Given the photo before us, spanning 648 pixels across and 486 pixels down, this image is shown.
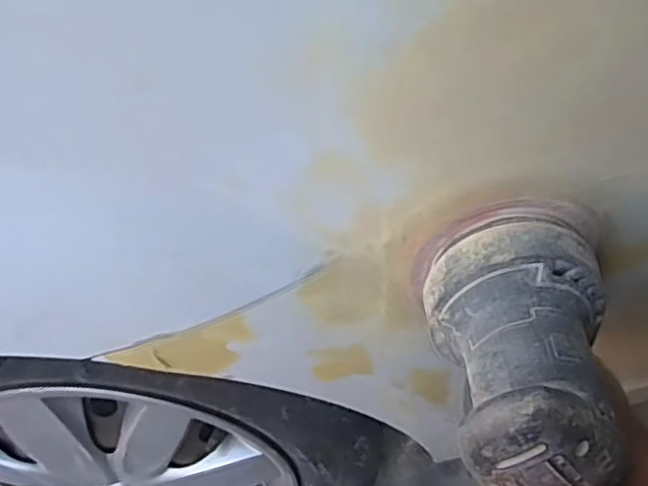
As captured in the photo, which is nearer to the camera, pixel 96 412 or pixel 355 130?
pixel 355 130

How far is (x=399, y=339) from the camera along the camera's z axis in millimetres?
497

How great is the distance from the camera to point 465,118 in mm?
378

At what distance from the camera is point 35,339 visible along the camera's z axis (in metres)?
0.465

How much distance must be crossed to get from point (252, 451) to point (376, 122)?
432mm

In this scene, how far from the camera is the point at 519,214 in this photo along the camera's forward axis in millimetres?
410

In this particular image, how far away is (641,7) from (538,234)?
125 mm

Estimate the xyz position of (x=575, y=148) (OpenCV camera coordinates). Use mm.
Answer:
(145, -53, 385)

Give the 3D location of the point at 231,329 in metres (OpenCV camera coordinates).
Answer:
(-0.061, 0.060, 0.467)

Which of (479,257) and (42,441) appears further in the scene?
(42,441)

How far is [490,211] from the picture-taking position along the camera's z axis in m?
0.412

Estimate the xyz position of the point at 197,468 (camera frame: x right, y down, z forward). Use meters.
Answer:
(-0.130, 0.236, 0.697)

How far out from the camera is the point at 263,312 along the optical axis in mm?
463

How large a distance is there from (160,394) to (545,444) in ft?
1.311

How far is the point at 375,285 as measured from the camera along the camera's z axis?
0.469 m

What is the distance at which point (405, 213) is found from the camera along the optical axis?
0.427 metres

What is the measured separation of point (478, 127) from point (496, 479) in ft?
0.627

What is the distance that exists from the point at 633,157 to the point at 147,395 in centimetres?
44.5

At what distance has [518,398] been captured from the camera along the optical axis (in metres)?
0.308
